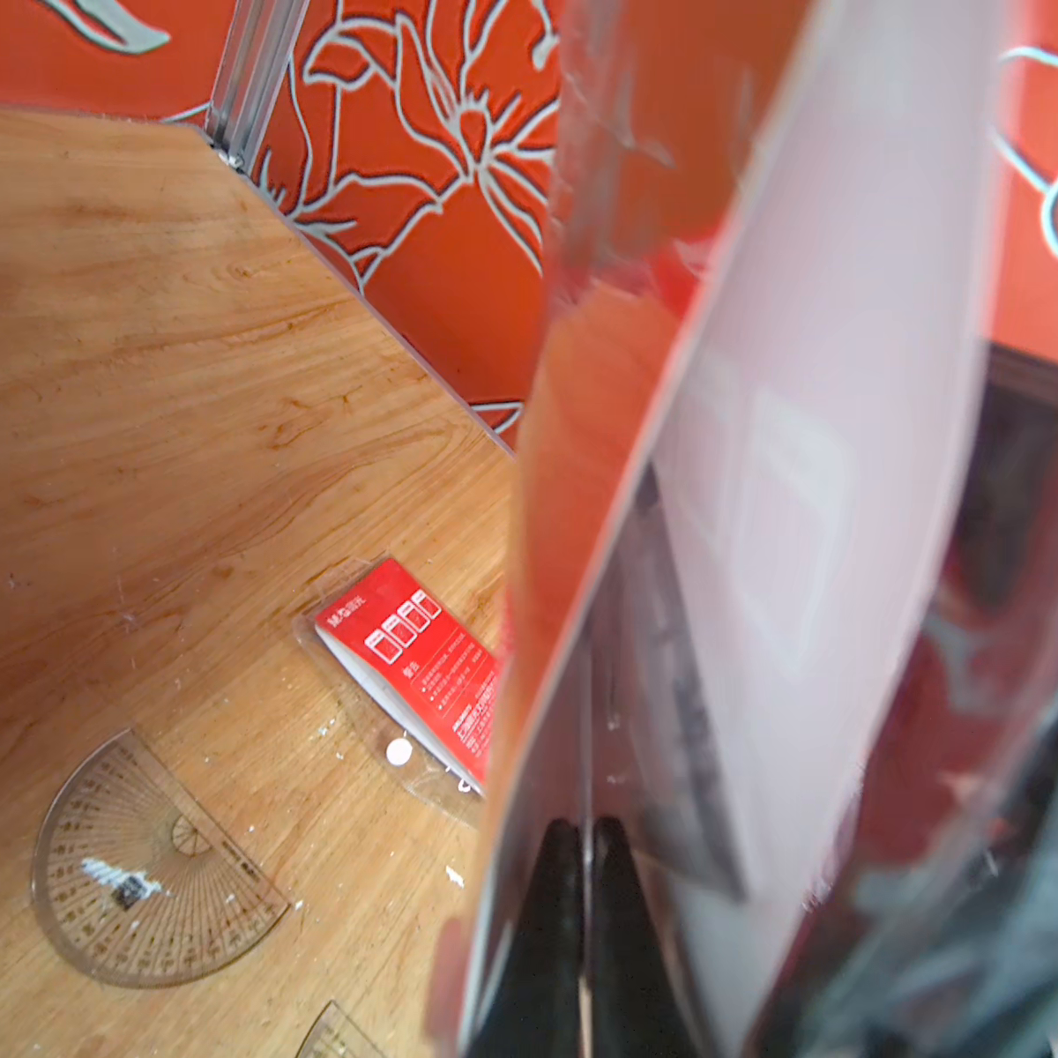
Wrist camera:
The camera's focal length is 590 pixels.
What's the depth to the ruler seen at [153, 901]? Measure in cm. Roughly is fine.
It's 23 cm away.
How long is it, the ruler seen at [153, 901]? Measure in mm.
It's 86 mm long.
